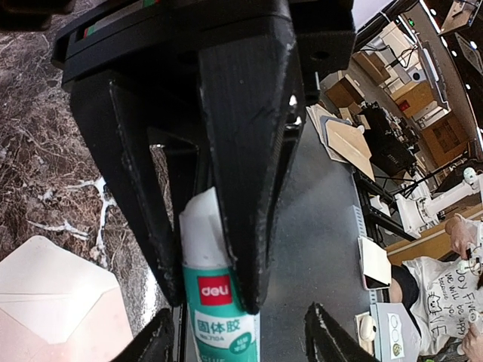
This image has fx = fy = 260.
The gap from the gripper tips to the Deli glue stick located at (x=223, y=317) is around 0.024 m.
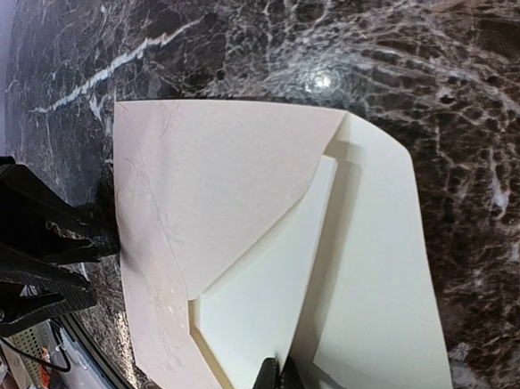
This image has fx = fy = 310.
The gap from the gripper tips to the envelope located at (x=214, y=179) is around 0.066 m.
